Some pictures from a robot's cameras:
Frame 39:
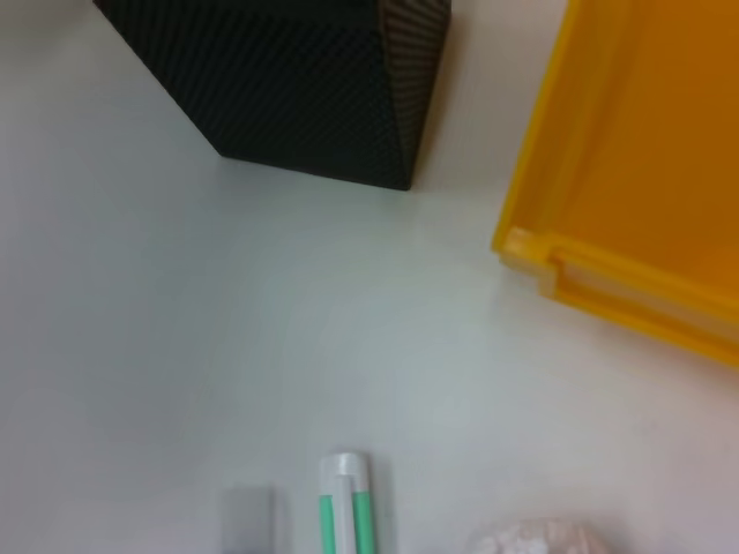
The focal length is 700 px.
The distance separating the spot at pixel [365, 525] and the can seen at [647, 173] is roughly 143 mm.
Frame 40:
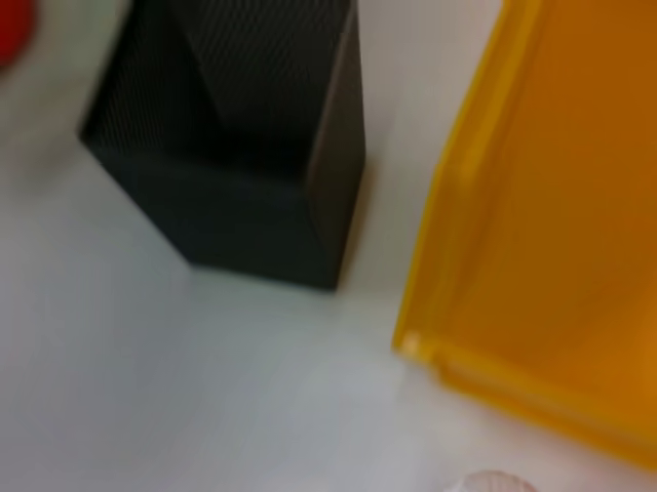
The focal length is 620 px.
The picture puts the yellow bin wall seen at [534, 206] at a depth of 274 mm.
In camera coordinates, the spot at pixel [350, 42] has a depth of 198 mm.
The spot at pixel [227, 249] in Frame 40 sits 251 mm from the camera.
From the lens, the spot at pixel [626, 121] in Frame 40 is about 284 mm away.
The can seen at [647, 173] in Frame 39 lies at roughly 228 mm from the camera.
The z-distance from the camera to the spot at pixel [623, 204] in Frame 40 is 271 mm.
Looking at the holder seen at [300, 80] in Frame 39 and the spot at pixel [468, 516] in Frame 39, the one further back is the spot at pixel [468, 516] in Frame 39.
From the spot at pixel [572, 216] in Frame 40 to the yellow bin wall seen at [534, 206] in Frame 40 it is 16 mm.
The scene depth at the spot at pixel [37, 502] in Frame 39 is 231 mm.
